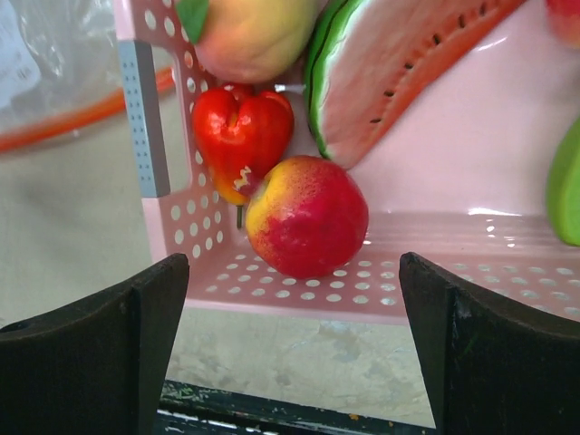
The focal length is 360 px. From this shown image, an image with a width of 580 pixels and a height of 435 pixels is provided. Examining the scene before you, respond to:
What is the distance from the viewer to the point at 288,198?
0.187 meters

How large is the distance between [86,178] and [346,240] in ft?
0.774

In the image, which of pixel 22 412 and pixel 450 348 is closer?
pixel 22 412

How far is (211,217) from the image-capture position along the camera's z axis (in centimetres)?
24.5

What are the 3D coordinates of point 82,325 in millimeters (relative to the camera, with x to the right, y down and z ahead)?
(-46, 23, 77)

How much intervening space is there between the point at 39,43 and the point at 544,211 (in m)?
0.387

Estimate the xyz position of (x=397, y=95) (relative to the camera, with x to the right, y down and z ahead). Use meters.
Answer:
(0.059, -0.074, 0.207)

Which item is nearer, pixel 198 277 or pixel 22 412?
pixel 22 412

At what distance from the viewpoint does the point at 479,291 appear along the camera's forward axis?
0.100 metres

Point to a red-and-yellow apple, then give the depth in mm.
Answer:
[307, 217], 185 mm

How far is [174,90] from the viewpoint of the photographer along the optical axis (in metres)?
0.260

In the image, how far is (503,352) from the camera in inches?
2.97

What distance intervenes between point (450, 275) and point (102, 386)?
0.102 metres

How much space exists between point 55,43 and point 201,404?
33.5 centimetres

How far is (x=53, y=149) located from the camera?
299mm

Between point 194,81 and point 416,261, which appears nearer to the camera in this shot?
point 416,261

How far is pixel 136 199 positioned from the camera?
0.294 m

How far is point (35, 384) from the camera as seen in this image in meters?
0.063
